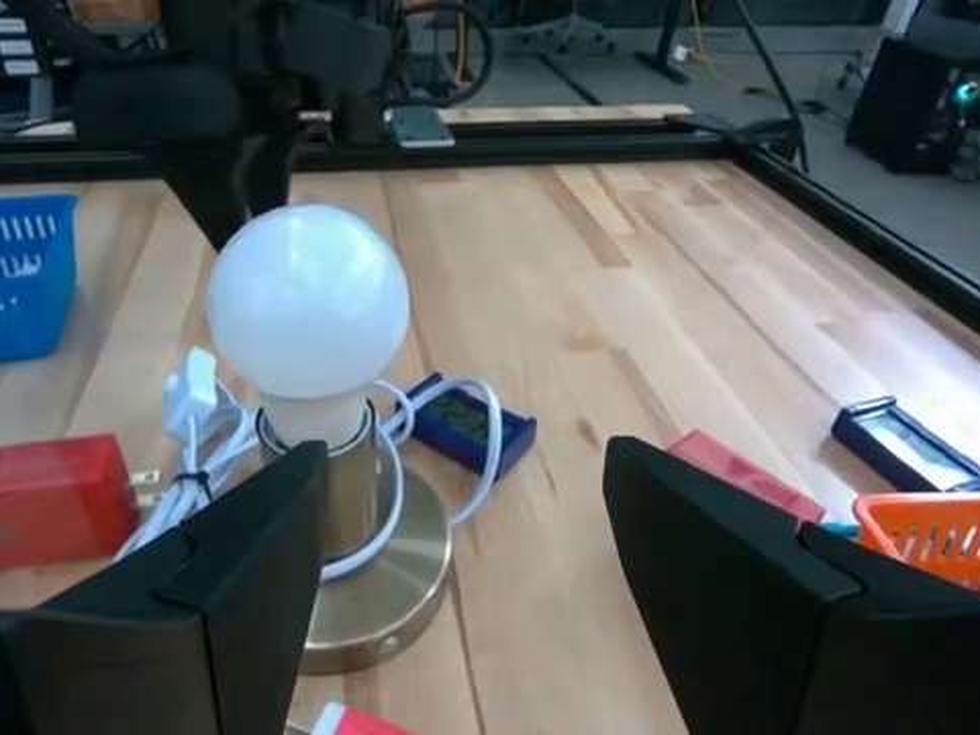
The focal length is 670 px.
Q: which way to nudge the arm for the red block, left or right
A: Looks like left.
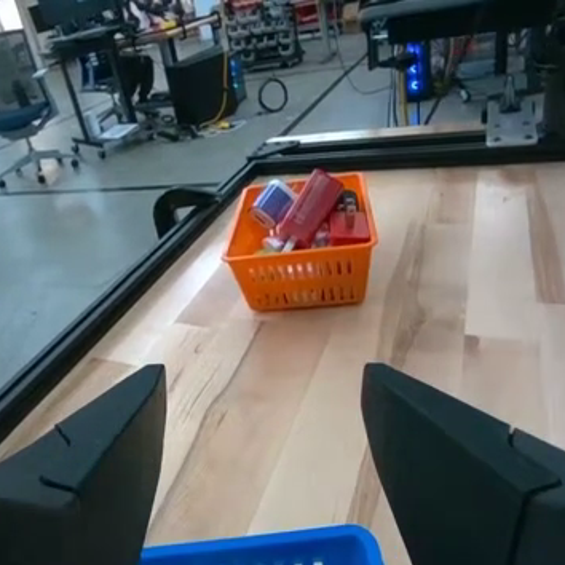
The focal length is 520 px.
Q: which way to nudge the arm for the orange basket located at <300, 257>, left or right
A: Looks like right.
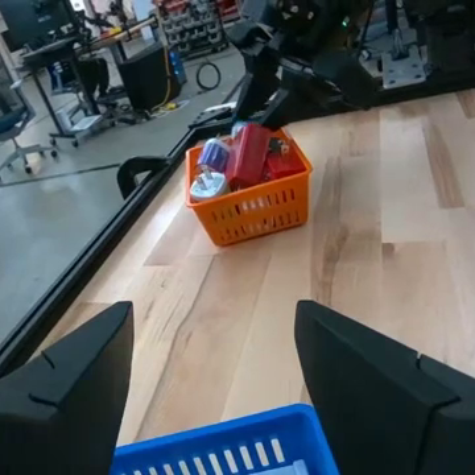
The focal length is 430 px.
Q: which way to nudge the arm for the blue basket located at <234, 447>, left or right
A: Looks like right.
